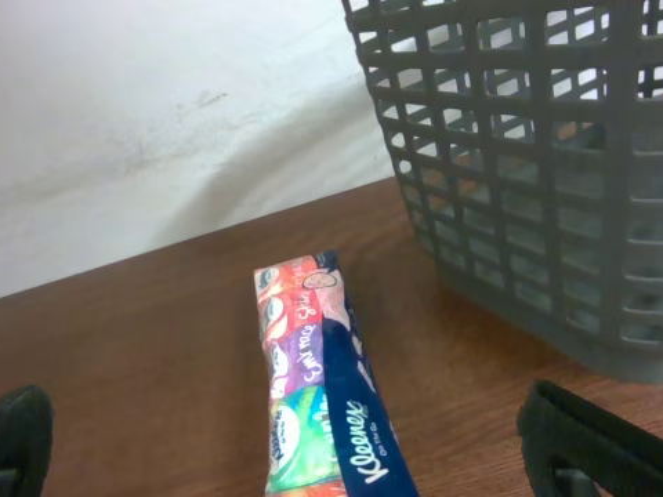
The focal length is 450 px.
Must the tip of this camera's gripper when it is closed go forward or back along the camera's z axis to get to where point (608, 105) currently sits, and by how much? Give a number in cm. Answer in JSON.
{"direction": "forward", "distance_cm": 8.7}

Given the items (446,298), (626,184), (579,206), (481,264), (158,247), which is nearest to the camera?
(626,184)

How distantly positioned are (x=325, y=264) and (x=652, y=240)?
0.718 feet

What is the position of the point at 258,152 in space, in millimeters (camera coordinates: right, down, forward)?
(-97, -127, 590)

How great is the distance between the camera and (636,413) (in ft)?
0.870

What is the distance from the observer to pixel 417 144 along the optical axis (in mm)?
316

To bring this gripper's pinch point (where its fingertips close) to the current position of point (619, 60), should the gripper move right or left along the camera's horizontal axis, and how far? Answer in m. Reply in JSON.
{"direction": "right", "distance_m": 0.112}

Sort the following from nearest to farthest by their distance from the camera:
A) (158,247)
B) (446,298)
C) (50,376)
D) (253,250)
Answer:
(446,298) < (50,376) < (253,250) < (158,247)

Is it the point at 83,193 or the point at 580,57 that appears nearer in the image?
the point at 580,57

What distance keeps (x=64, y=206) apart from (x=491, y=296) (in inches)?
21.17

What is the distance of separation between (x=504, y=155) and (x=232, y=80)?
397 millimetres

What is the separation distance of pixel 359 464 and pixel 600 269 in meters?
0.157

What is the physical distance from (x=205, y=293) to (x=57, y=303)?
22.8 centimetres

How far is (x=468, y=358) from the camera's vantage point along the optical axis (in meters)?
0.326

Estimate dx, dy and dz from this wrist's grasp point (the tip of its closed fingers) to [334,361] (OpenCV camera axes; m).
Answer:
(0.009, 0.034, 0.175)

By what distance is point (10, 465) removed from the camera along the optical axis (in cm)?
6.9

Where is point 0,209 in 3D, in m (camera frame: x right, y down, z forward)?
(-0.439, -0.052, 0.563)

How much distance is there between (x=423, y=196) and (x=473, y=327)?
4.23 inches

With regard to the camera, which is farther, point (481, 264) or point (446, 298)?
point (446, 298)

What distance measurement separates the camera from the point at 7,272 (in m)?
0.603

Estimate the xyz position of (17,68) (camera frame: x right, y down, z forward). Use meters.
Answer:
(-0.367, -0.211, 0.496)

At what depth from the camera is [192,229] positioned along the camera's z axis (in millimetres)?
622

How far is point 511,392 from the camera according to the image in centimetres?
29.4

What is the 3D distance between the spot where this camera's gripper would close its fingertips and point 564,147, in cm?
18.5

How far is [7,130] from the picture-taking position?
52.3 cm

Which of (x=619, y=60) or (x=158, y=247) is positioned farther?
(x=158, y=247)

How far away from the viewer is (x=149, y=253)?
61.8cm
